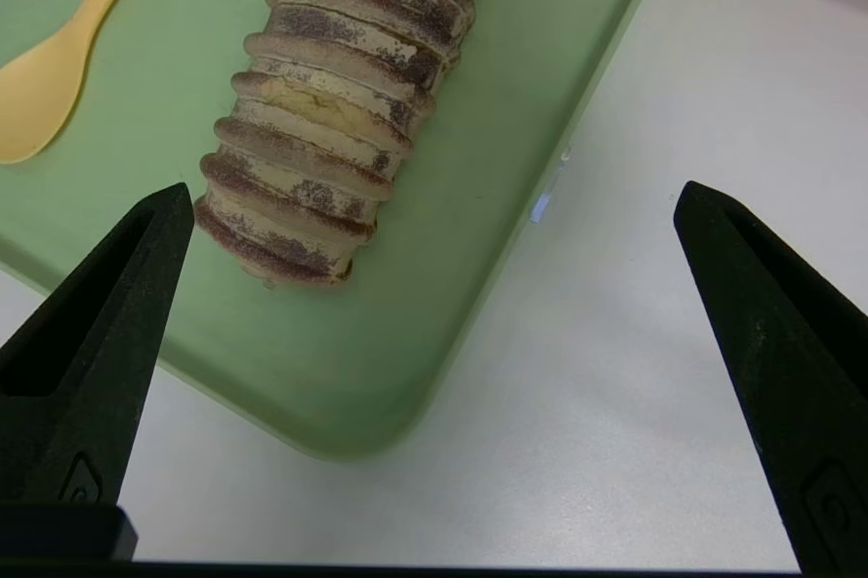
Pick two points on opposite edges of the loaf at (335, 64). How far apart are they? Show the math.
True span ≈ 6.1 cm
Edge pixels: (261, 31), (432, 109)
Apparent span = √((432 − 261)² + (109 − 31)²) = 188 px
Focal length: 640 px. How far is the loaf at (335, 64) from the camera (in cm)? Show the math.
Distance = focal length × true span ÷ apparent span = 640 × 6.1 ÷ 188 = 20.8 cm
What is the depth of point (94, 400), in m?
0.077
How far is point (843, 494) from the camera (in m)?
0.073
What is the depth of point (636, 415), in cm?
21.8
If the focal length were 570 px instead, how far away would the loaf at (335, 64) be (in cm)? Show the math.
Distance = focal length × true span ÷ apparent span = 570 × 6.1 ÷ 188 = 18.5 cm
